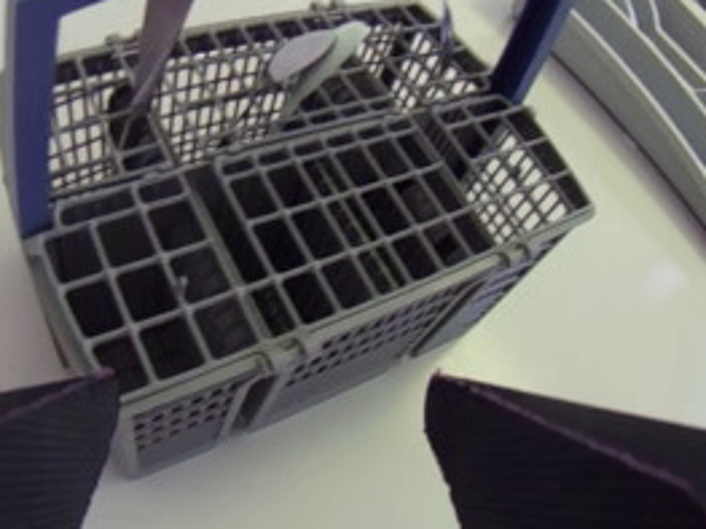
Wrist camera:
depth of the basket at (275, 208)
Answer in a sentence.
Relative to the camera, the basket at (275, 208) sits at a depth of 8 in.
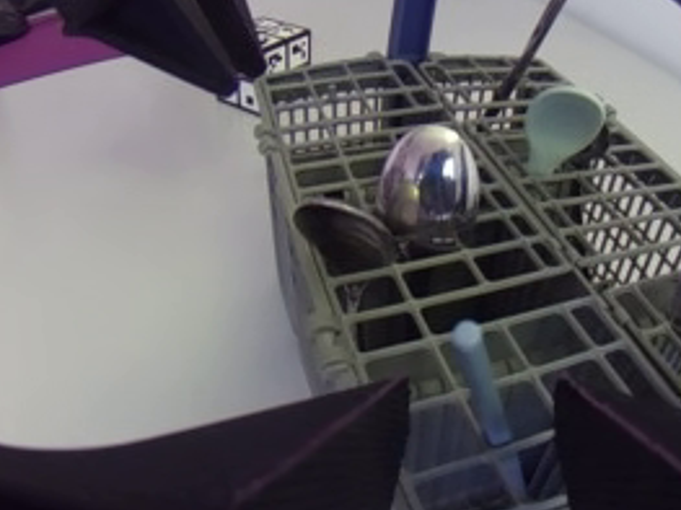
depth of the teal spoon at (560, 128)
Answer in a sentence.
Relative to the camera, the teal spoon at (560, 128) sits at a depth of 7 in.
